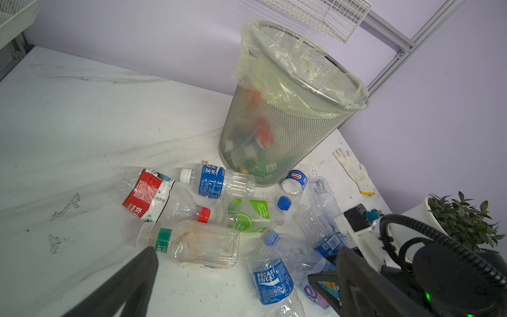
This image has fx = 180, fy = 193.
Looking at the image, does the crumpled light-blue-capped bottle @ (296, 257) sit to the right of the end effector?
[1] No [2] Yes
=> [2]
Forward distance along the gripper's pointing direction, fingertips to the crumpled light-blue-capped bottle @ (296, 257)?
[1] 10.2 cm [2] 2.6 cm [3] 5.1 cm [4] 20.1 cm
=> [4]
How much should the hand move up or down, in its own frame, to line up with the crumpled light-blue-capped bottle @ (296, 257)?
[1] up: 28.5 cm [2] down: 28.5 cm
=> [2]
